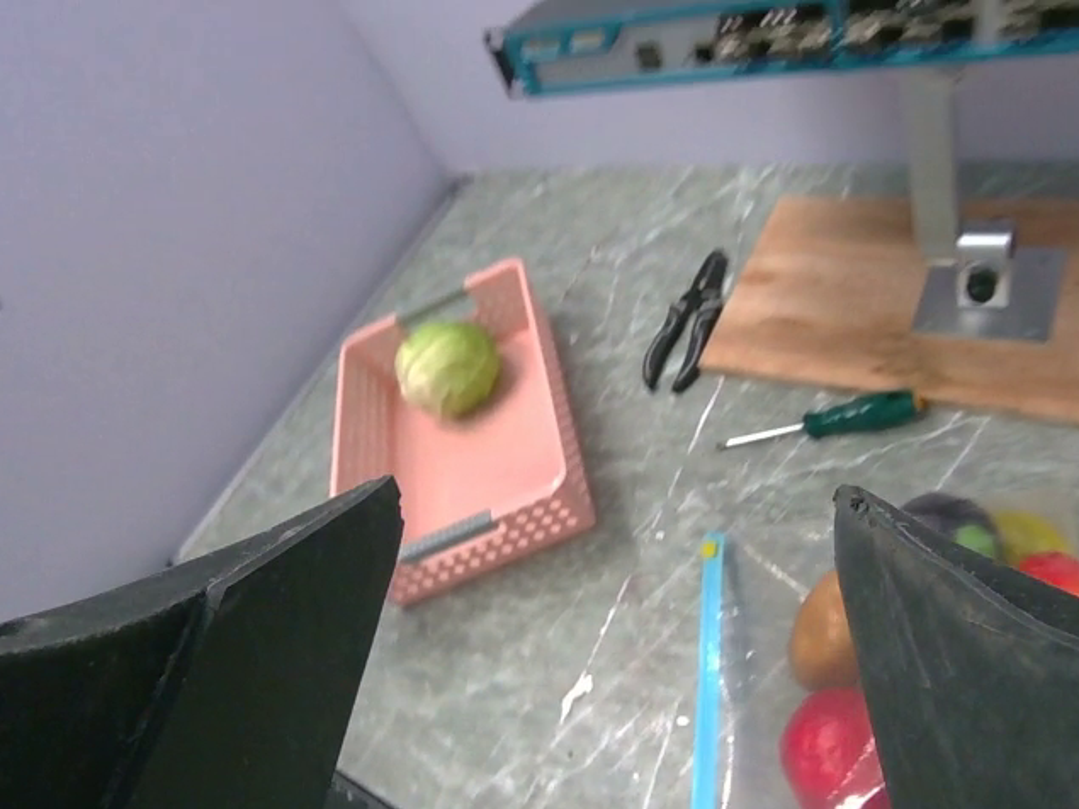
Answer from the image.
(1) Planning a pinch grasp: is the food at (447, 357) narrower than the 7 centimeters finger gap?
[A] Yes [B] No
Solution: B
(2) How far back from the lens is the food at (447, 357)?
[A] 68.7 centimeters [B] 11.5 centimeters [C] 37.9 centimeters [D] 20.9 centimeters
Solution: A
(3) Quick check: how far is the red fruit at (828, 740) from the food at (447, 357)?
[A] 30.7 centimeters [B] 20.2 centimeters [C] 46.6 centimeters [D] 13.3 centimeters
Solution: C
